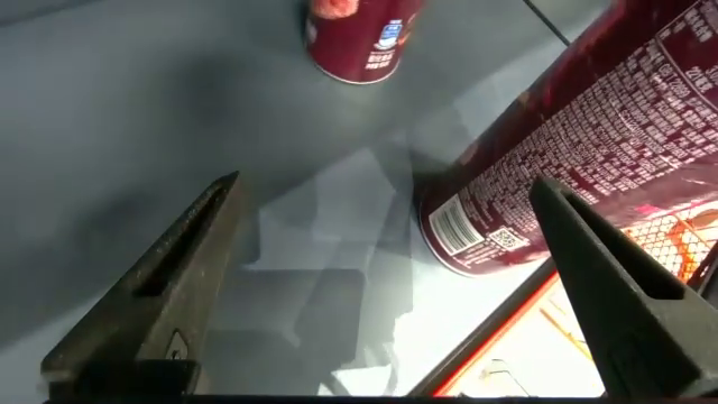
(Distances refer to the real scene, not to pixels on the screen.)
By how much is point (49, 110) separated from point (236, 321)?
0.481ft

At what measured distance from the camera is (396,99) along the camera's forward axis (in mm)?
246

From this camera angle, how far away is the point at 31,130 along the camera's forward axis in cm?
18.2

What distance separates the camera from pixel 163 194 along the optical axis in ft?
0.61

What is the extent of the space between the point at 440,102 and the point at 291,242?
0.473ft

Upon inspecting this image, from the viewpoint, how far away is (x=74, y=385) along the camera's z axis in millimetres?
62

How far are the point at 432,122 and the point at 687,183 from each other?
6.18 inches

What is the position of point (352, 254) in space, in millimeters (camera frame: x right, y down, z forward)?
(-4, 24, 198)

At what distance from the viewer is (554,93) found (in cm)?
12.4

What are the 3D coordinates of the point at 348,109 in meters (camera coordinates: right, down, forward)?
(-0.008, -0.063, 0.232)

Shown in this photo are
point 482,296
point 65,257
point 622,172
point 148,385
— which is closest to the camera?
point 148,385

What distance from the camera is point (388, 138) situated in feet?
0.76

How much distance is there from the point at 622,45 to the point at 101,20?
25.9cm

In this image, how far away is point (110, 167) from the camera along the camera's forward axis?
0.18m

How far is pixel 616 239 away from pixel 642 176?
0.03 metres

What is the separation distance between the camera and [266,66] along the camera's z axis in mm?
228

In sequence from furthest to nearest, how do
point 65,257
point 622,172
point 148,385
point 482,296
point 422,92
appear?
point 422,92 > point 482,296 > point 65,257 > point 622,172 > point 148,385

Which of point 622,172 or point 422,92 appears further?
point 422,92

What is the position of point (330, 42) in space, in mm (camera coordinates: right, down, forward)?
(-18, -98, 215)

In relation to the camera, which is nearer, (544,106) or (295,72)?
(544,106)

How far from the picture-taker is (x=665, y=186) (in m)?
0.11

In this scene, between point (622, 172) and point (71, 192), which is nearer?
point (622, 172)

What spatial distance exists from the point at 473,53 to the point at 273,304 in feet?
0.77
